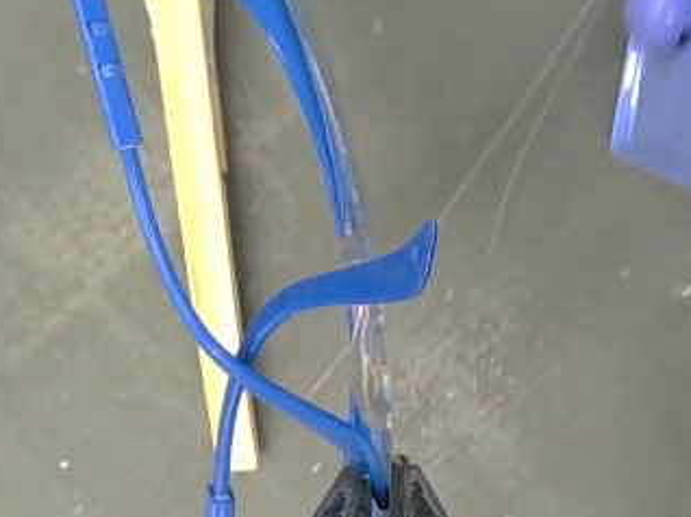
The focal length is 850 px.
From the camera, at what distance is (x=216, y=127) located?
0.24 metres

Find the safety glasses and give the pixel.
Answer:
[255,164]

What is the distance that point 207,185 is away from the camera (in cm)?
23.3

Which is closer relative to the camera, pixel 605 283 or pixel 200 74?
pixel 200 74

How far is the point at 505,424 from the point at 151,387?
10.9 centimetres

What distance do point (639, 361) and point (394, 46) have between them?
0.12m

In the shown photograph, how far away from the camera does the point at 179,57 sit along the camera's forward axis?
22.6 cm

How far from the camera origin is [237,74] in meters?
0.24

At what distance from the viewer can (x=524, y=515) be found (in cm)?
26.6

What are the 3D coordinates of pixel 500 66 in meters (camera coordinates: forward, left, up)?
(0.240, -0.043, 0.052)

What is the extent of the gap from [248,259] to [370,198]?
0.04m

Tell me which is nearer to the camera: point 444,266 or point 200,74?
point 200,74

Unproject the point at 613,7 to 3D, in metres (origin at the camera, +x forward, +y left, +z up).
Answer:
(0.237, -0.073, 0.068)

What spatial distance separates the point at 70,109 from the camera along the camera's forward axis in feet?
0.80

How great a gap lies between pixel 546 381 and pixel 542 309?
0.02m

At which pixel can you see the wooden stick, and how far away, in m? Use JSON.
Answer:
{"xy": [198, 164], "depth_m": 0.232}

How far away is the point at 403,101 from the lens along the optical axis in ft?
0.80

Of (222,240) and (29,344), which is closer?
(222,240)

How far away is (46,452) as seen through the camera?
0.869 feet
